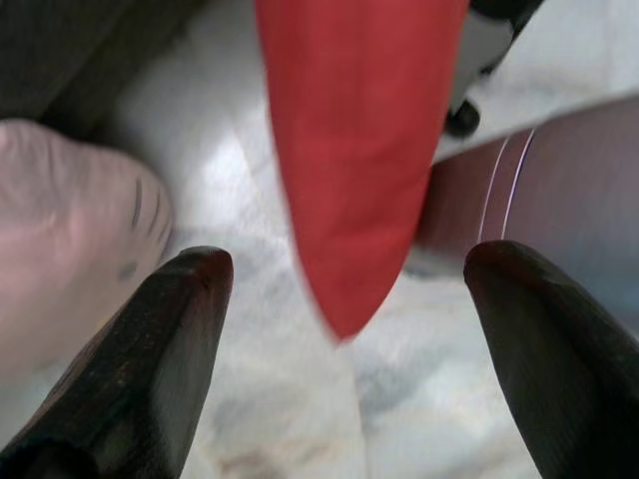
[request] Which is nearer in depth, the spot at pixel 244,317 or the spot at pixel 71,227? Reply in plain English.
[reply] The nearer one is the spot at pixel 71,227.
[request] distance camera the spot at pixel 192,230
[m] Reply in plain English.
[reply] About 0.688 m from the camera.
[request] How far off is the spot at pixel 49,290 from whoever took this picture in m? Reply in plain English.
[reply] Depth: 0.477 m.
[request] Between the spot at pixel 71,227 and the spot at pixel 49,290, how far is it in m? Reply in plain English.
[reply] About 0.083 m apart.
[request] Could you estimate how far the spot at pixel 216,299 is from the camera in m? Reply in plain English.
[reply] Around 0.089 m.
